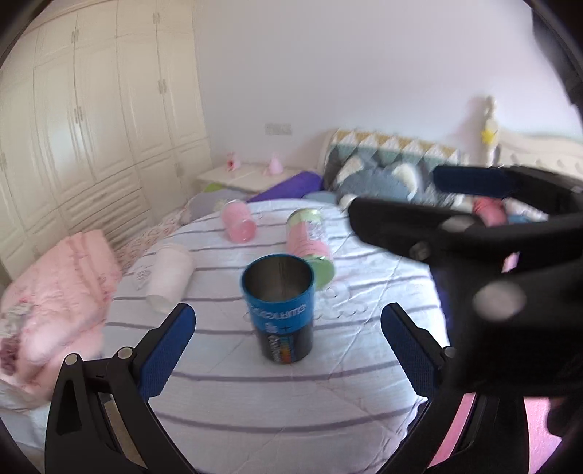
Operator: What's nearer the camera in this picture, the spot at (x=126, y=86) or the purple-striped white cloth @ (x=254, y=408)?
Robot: Pretty sure it's the purple-striped white cloth @ (x=254, y=408).
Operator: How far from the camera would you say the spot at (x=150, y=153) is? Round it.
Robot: About 158 centimetres from the camera.
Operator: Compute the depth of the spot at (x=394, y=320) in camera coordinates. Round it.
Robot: It's 9 centimetres away.
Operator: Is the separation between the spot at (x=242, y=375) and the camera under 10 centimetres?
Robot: No
